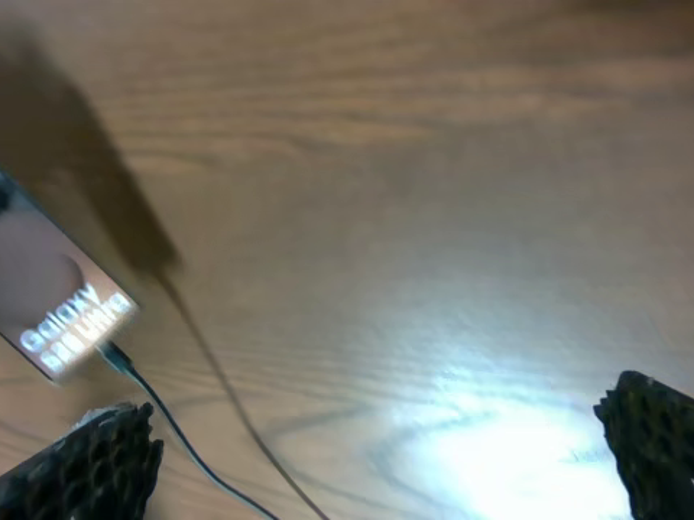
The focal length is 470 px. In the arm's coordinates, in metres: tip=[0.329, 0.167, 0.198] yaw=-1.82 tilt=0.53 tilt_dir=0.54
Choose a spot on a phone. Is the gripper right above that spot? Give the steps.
Phone: pixel (16, 269)
Where the gripper would land: (494, 295)
Offset right in the picture ≈ -0.307 m
Offset up in the picture ≈ 0.011 m
Picture right, in the arm's axes = (cos(yaw), sin(yaw)) = (cos(-1.82), sin(-1.82)) = (-0.247, -0.969)
Picture up, in the arm's axes = (-sin(yaw), cos(yaw)) = (0.969, -0.247)
Move = offset right × picture right + offset up × picture up = -0.307 × (-0.247, -0.969) + 0.011 × (0.969, -0.247) = (0.086, 0.295) m
Target = tip + move = (0.329, 0.167) + (0.086, 0.295) = (0.415, 0.462) m
Length of the move = √(0.086² + 0.295²) = 0.307 m
Lined up (within 0.02 m)? 0.307 ≥ 0.02, so no
